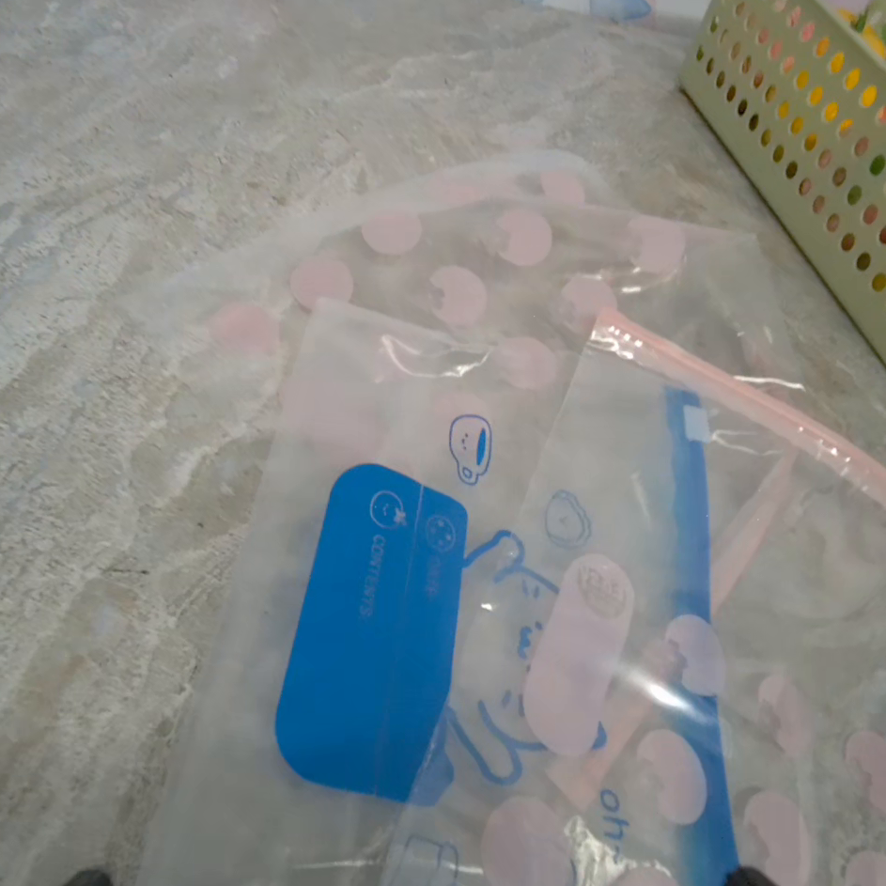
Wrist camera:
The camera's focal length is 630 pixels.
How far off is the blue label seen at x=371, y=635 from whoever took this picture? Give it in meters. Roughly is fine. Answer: About 0.18 meters.
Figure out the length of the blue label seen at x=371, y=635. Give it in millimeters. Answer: Best guess, 90 millimeters.
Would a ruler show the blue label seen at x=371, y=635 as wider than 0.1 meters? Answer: Nope.
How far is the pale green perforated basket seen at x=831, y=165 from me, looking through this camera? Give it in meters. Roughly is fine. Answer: The pale green perforated basket seen at x=831, y=165 sits about 0.35 meters away.
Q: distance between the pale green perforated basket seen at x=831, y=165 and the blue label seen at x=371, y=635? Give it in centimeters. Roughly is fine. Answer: About 37 centimeters.
